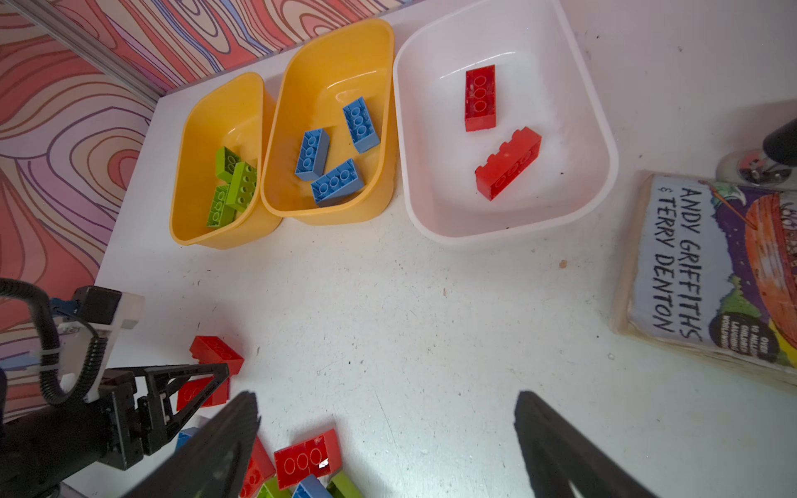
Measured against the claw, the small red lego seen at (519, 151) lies right.
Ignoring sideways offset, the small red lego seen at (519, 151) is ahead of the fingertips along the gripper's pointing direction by 21.0 cm.
